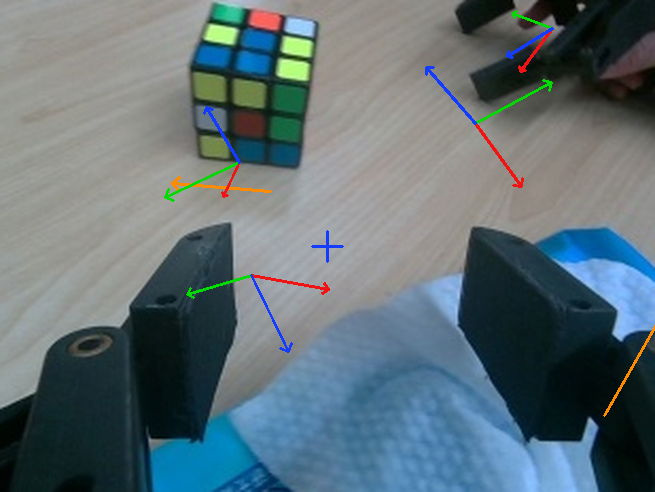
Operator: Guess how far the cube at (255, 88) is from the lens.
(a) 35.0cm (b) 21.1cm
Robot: (b)
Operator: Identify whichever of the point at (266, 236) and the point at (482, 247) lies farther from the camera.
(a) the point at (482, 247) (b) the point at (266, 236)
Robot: (b)
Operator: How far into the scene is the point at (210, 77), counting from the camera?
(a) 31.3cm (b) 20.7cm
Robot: (b)
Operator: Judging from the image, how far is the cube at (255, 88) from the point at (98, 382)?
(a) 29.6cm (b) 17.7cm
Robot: (b)
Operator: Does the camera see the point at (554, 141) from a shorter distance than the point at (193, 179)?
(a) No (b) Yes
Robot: (a)
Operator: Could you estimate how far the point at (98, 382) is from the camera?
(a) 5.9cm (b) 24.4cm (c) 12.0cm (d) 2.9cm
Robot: (a)
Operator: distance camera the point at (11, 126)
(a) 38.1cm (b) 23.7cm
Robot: (b)
